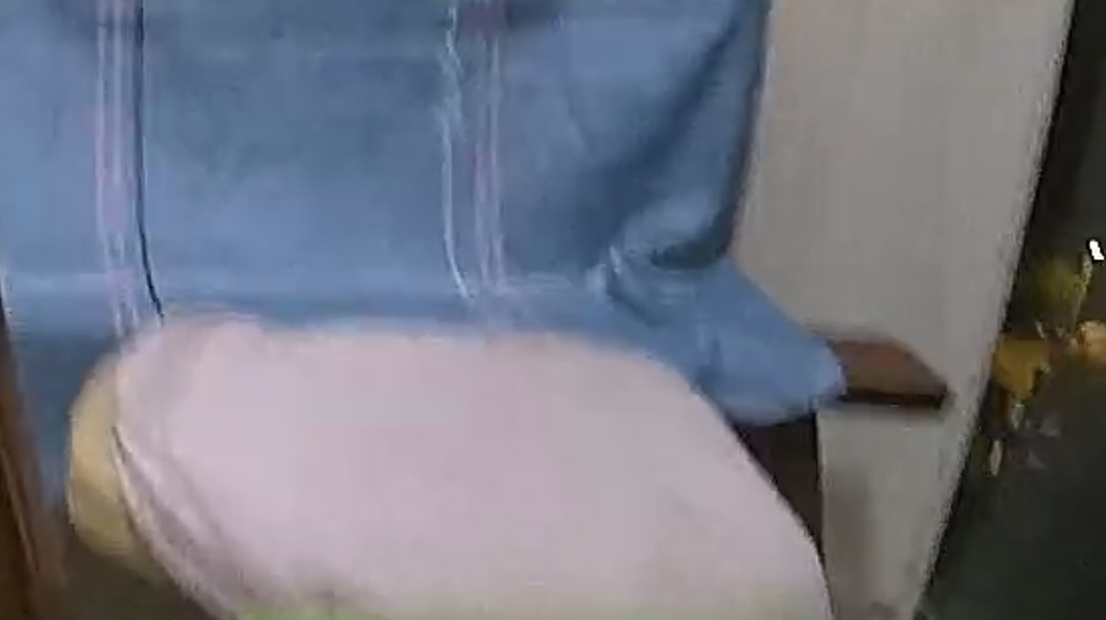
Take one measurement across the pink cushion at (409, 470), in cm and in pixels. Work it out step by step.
Real size ≈ 37.1 cm
Edge pixels: (117, 464), (764, 478)
Size in the image = √((764 - 117)² + (478 - 464)²) = 647 px
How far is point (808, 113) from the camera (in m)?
1.187
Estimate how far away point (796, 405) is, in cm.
105.7
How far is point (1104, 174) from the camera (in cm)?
117.1
